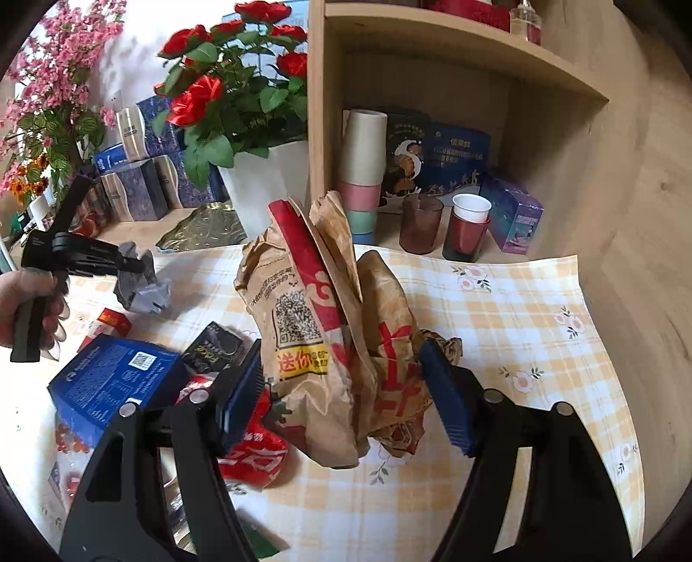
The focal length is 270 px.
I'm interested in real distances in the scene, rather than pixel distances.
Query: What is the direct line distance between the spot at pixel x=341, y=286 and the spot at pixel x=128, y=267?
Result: ~0.286 meters
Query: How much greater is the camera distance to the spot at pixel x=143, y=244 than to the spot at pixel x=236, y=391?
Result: ~0.405 meters
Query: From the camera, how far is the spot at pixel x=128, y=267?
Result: ~0.235 meters
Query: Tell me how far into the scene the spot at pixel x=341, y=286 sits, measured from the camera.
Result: ~0.106 meters
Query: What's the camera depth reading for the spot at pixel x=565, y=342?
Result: ~0.274 meters
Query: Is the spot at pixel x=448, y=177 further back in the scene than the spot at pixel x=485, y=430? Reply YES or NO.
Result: YES
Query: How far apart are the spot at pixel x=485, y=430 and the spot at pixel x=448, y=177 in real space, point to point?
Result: ~0.605 meters
